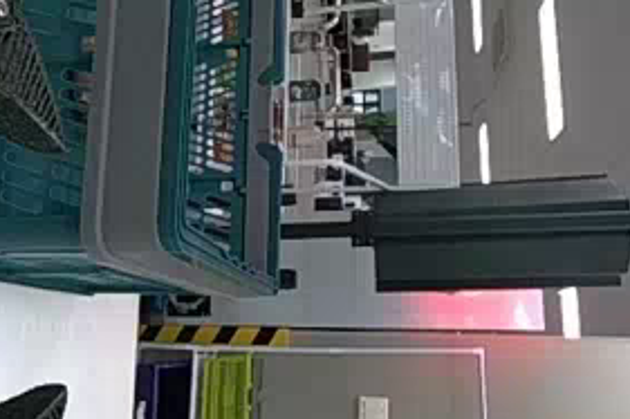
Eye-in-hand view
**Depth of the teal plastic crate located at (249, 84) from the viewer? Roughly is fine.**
About 59cm.

